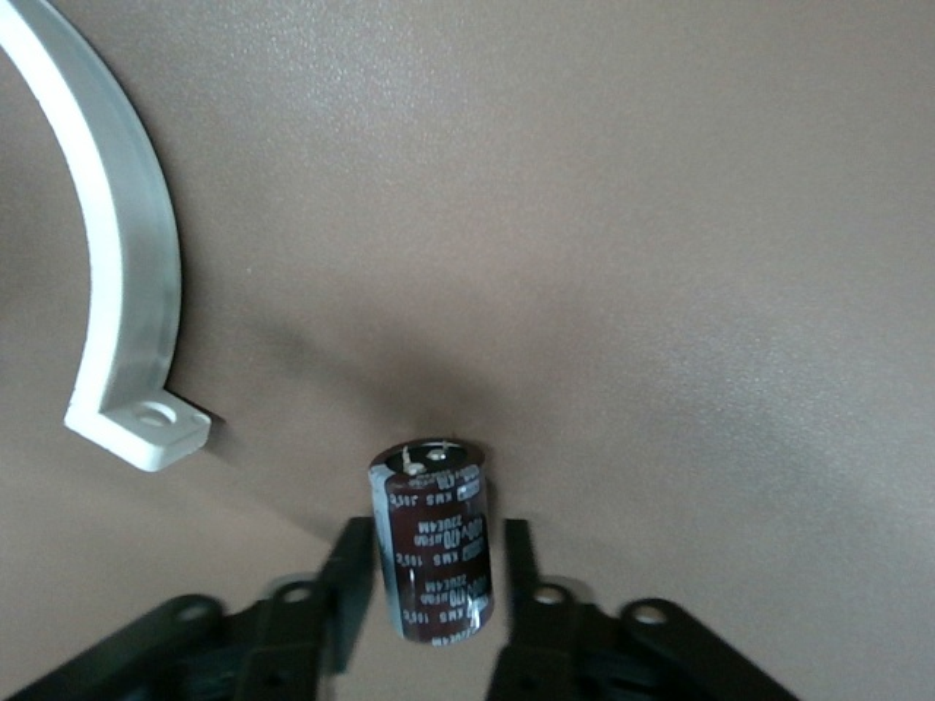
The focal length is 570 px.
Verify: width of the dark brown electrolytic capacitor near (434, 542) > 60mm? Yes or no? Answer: No.
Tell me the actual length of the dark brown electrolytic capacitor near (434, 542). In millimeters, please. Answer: About 51mm.
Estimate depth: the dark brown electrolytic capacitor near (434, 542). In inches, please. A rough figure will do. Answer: About 5in.
